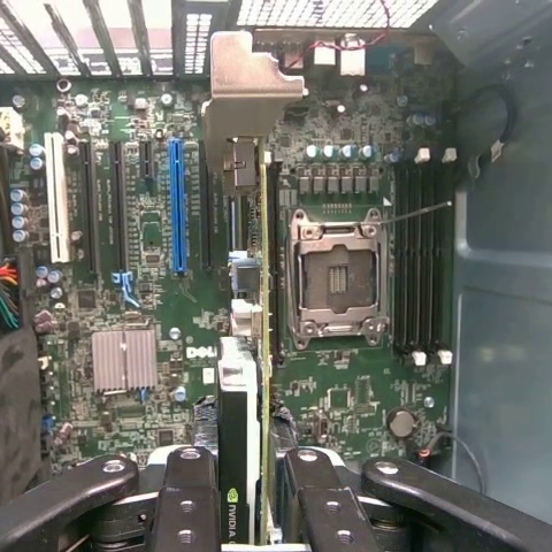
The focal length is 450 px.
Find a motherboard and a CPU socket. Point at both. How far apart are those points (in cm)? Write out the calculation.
Motherboard: pixel (139, 281), depth ≈ 32.4 cm
CPU socket: pixel (338, 259), depth ≈ 33.3 cm
Gap across the image ≈ 14.5 cm
Depth gap = 33.3 - 32.4 = 0.9 cm
Total distance = √(gap across the image² + depth gap²) = √(14.5² + 0.9²) = 14.5 cm
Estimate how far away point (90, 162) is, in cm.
31.0
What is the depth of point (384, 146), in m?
0.330
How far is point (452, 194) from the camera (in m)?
0.337
